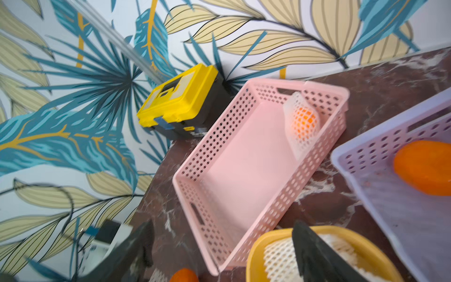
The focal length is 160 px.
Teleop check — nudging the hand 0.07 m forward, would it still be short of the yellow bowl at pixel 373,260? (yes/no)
No
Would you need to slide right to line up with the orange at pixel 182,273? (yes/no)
No
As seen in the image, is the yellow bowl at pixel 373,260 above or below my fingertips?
Below
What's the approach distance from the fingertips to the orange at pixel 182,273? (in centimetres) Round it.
Roughly 10 cm
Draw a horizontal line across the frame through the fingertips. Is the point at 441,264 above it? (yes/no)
No
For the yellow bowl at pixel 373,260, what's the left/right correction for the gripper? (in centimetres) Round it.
Right by 16 cm
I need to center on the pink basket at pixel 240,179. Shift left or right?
Right
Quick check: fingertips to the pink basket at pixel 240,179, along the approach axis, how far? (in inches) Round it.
Roughly 10 in
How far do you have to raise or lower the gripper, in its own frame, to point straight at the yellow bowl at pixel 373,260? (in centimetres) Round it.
Down by 9 cm
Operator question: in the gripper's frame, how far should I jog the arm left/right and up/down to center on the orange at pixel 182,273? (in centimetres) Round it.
Left by 8 cm, down by 27 cm
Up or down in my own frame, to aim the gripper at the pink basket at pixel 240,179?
Down
